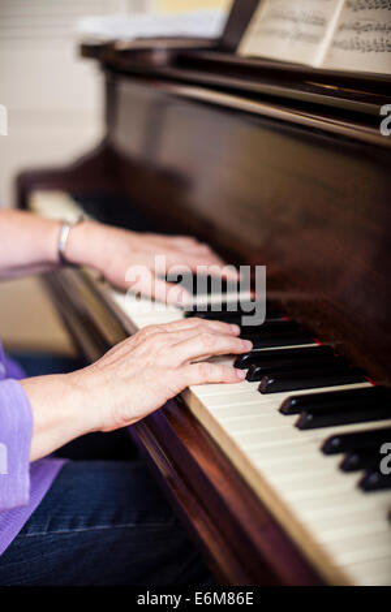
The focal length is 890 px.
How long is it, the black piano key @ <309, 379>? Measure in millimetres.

84

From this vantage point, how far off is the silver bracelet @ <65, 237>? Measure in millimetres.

1006

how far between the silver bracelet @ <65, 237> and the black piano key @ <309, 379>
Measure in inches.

15.8

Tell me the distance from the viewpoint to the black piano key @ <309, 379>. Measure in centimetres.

71.1

